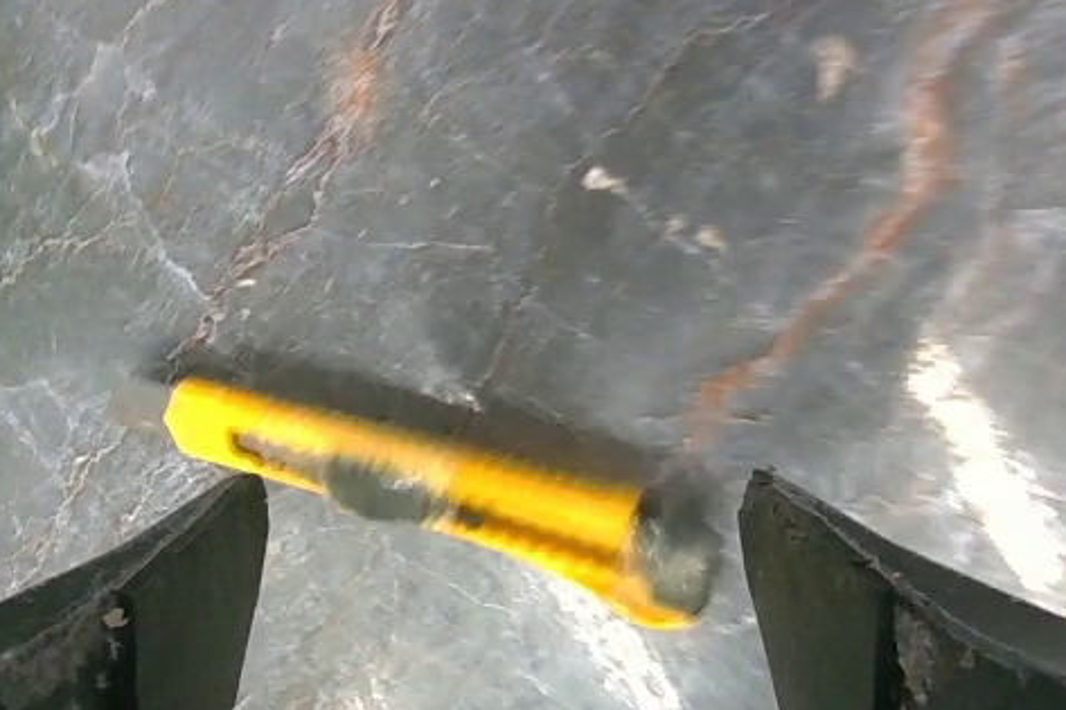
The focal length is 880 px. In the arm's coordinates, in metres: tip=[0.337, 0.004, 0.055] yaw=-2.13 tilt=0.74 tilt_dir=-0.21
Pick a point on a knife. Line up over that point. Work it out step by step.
Knife: at (442, 492)
Going straight down, the gripper lands at: (565, 435)
Offset right in the picture ≈ -0.022 m
Offset up in the picture ≈ -0.009 m
Picture right, in the arm's axes = (cos(yaw), sin(yaw)) = (cos(-2.13), sin(-2.13)) = (-0.531, -0.848)
Picture up, in the arm's axes = (-sin(yaw), cos(yaw)) = (0.848, -0.531)
Move = offset right × picture right + offset up × picture up = -0.022 × (-0.531, -0.848) + (-0.009) × (0.848, -0.531) = (0.004, 0.023) m
Goal = tip + move = (0.337, 0.004) + (0.004, 0.023) = (0.341, 0.027) m
Distance to move = √(0.004² + 0.023²) = 0.023 m
Lined up before the move (within 0.02 m)? 0.023 ≥ 0.02, so no
